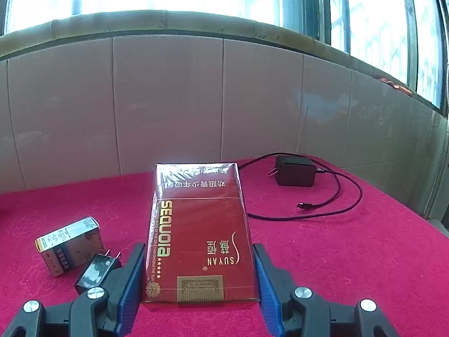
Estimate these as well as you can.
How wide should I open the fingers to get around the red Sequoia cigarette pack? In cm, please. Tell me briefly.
To fit around the red Sequoia cigarette pack, the fingers should spread 4.9 cm.
